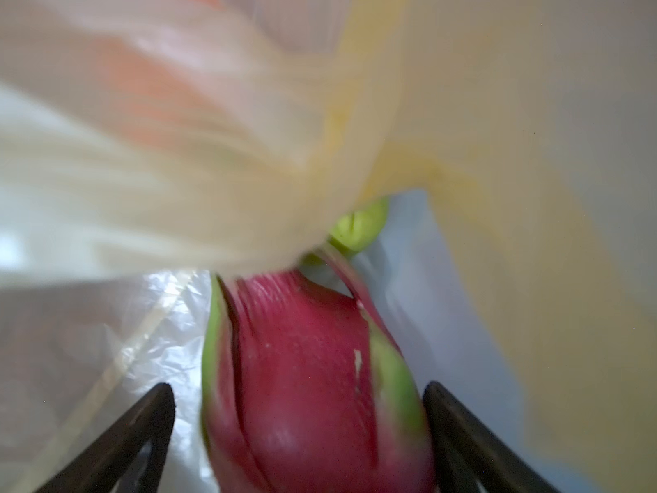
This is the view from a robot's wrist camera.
The distance from the camera to the dragon fruit at (296, 362) is 3.5 inches.
Of the surface at (223, 244) and the surface at (518, 235), the one nearer the lens is the surface at (223, 244).
The real-world distance between the surface at (223, 244) and the dragon fruit at (296, 362) is approximately 3.7 inches.
In the depth comparison of the surface at (600, 160) and the surface at (400, 204), the closer one is the surface at (400, 204).
Ranking the surface at (468, 255) and the surface at (607, 139) by depth, the farther comes out as the surface at (607, 139).
